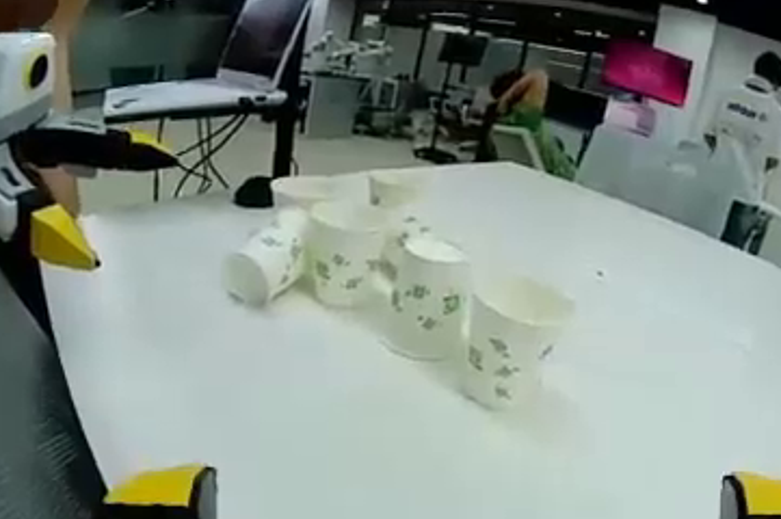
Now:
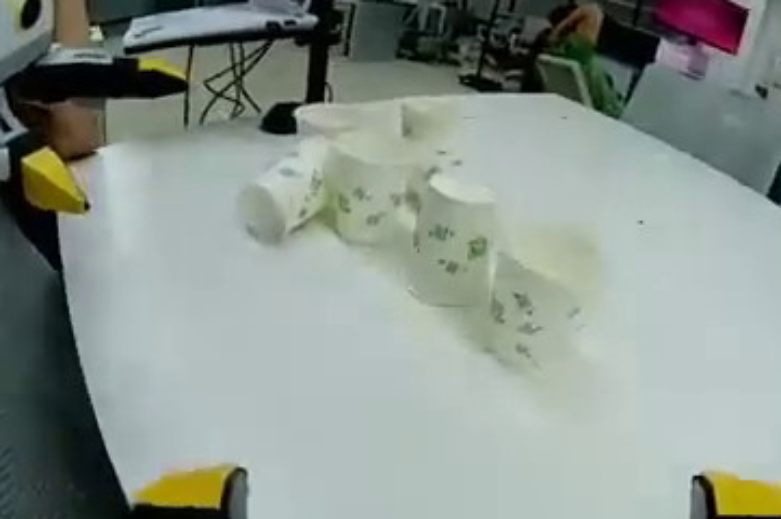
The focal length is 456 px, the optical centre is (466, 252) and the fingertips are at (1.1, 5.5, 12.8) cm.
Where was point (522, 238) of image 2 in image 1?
[496, 289]
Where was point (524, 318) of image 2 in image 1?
[501, 362]
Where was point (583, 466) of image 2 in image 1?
[568, 492]
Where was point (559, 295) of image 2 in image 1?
[534, 337]
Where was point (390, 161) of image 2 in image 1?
[365, 228]
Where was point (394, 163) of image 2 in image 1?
[369, 230]
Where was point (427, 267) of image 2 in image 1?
[405, 324]
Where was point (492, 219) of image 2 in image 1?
[465, 276]
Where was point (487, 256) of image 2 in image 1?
[461, 310]
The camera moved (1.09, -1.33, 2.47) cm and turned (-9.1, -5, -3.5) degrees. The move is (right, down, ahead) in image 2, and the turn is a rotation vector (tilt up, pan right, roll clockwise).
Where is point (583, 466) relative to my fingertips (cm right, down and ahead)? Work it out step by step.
In image 1: (568, 492)
Lens distortion: too large to triangulate
Depth ~ 24.6 cm
Right of the camera ~ 7.0 cm
Down from the camera ~ 12.9 cm
Offset = (right, down, depth) - fingertips = (7.0, 12.9, 24.6) - (1.1, 5.5, 12.8) = (5.9, 7.4, 11.8) cm
Between the fingers? no
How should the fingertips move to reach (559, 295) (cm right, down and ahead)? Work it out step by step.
In image 1: (534, 337)
Lens distortion: small
Without the rotation = (534, 337) rotated by (9.1, 5, 3.5) degrees = (571, 270)
Disparity in y = 270 - 295 = -25 px
Pixels from centre = 270 - 252 = 18 px
Depth = (focal length * move down - pixels from centre * move ahead) / disparity = (456 * (-1.33) - 18 * 2.47) / (-25) = (-606.48 - 44.46) / (-25) = -650.94 / (-25) = 26.0 cm
Right of the camera = (x - centre x) * depth / focal length = (559 - 466) * 26.0 / 456 = 5.3 cm
Down from the camera = (y - centre y) * depth / focal length = (295 - 252) * 26.0 / 456 = 2.5 cm
Offset = (right, down, depth) - fingertips = (5.3, 2.5, 26.0) - (1.1, 5.5, 12.8) = (4.2, -3.0, 13.2) cm
Between the fingers? no
